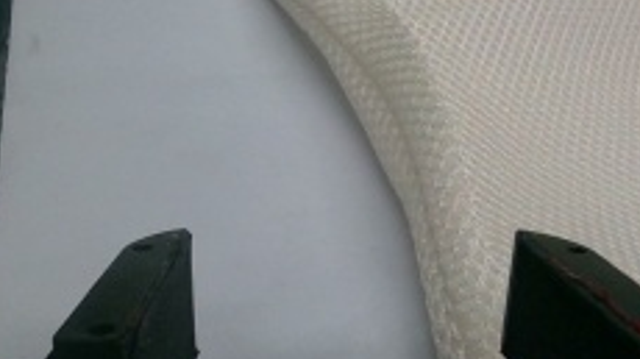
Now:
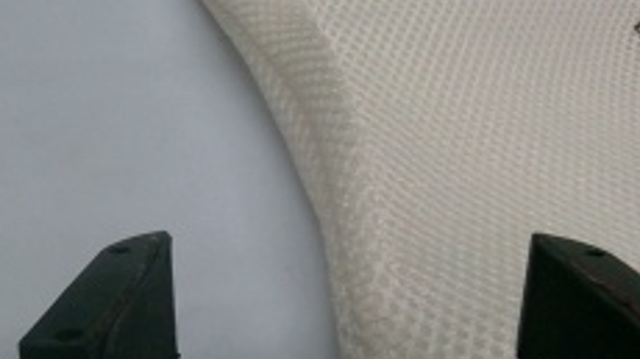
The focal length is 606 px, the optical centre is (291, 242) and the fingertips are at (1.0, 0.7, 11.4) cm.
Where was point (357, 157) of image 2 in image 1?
[446, 138]
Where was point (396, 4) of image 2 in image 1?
out of view
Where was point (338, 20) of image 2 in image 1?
[415, 13]
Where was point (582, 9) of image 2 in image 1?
out of view
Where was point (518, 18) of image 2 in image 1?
[591, 16]
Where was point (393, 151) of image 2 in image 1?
[475, 138]
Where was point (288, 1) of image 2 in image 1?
out of view
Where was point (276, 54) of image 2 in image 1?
[356, 44]
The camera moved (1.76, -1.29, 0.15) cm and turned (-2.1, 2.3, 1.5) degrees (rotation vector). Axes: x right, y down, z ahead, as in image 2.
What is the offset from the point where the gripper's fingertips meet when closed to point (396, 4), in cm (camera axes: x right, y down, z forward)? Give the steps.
Match in image 1: out of view, so can't triangulate
Estimated depth ≈ 23.6 cm
Right of the camera = (x − centre x) × depth ÷ focal length = (396 − 291) × 23.6 ÷ 606 = 4.1 cm
Down from the camera = (y − centre y) × depth ÷ focal length = (4 − 242) × 23.6 ÷ 606 = -9.3 cm
From the fingertips = (right, down, depth) − fingertips = (4.1, -9.3, 23.6) − (1.0, 0.7, 11.4) = (3.1, -10.0, 12.2) cm
Between the fingers? no
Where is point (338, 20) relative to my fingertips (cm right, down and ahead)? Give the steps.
Match in image 1: (415, 13)
Lens distortion: small
With the camera's turn undone = (415, 13) rotated by (2.1, -2.3, -1.5) degrees = (385, -14)
Parallax in x = 385 − 338 = 47 px
Pixels from centre = 385 − 291 = 94 px
Depth = (focal length × move right − pixels from centre × move ahead) ÷ parallax = (606 × 1.76 − 94 × 0.15) ÷ 47 = (1066.56 − 14.1) ÷ 47 = 1052.46 ÷ 47 = 22.4 cm
Right of the camera = (x − centre x) × depth ÷ focal length = (338 − 291) × 22.4 ÷ 606 = 1.7 cm
Down from the camera = (y − centre y) × depth ÷ focal length = (20 − 242) × 22.4 ÷ 606 = -8.2 cm
From the fingertips = (right, down, depth) − fingertips = (1.7, -8.2, 22.4) − (1.0, 0.7, 11.4) = (0.7, -8.9, 11.0) cm
Between the fingers? no
